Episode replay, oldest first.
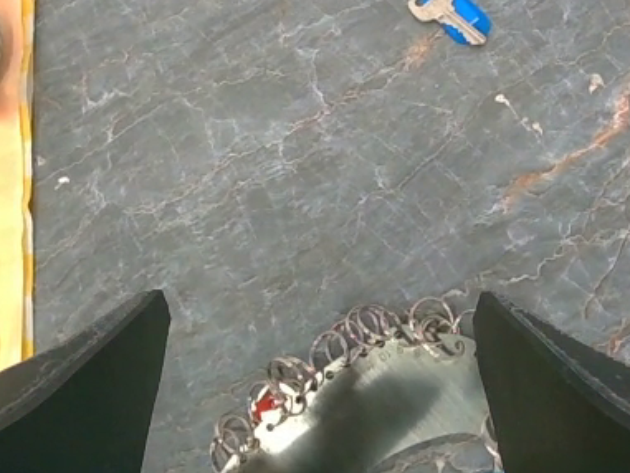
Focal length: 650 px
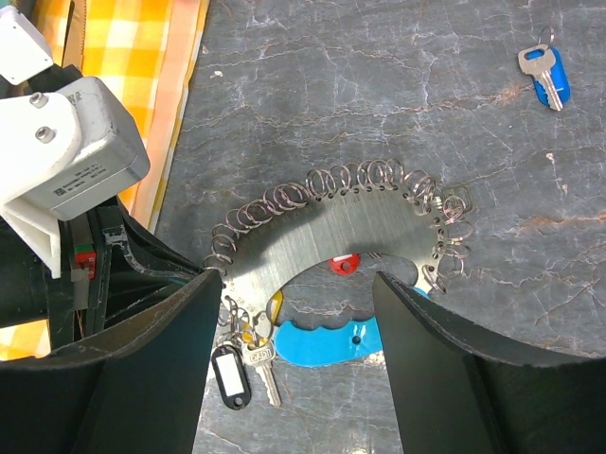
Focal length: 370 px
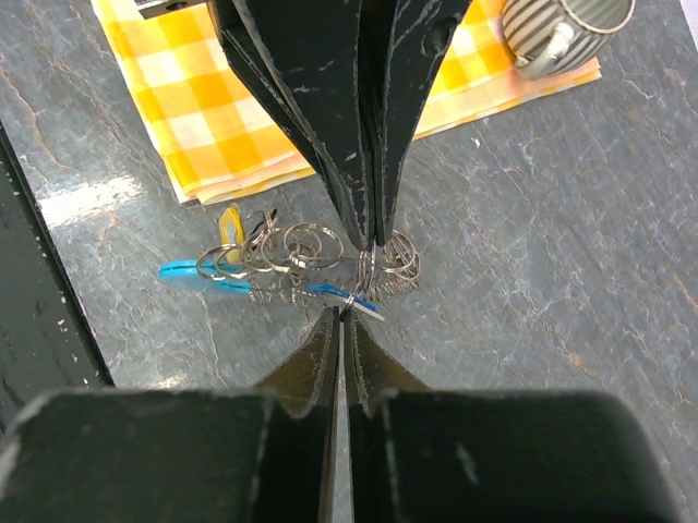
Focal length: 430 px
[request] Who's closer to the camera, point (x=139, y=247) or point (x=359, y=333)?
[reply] point (x=359, y=333)
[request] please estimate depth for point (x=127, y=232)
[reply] 29.7 centimetres
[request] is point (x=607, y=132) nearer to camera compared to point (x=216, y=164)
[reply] nope
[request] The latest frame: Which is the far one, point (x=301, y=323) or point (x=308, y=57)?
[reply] point (x=301, y=323)
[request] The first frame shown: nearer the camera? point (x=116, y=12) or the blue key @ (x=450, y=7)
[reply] the blue key @ (x=450, y=7)
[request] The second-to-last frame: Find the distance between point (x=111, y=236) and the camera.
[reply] 17.1 centimetres
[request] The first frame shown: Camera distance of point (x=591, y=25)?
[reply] 33.7 centimetres
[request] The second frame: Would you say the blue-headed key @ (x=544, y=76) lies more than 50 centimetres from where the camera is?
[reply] nope
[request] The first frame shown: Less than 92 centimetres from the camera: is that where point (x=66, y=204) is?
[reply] yep
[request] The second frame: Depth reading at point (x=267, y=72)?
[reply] 30.3 centimetres
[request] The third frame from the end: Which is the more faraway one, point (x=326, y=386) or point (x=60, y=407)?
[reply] point (x=326, y=386)
